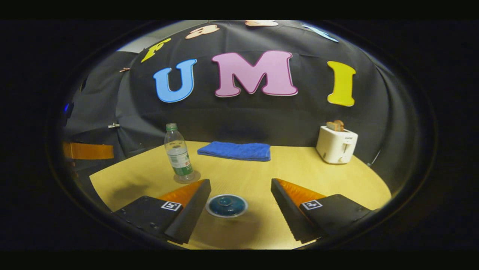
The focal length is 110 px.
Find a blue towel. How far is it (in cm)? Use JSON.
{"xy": [248, 151], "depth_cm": 52.0}
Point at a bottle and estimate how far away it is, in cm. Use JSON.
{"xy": [175, 144], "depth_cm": 27.3}
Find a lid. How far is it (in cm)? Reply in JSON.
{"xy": [226, 205], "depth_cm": 21.2}
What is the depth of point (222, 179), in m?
0.35
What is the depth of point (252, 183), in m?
0.32
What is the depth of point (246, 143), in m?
0.62
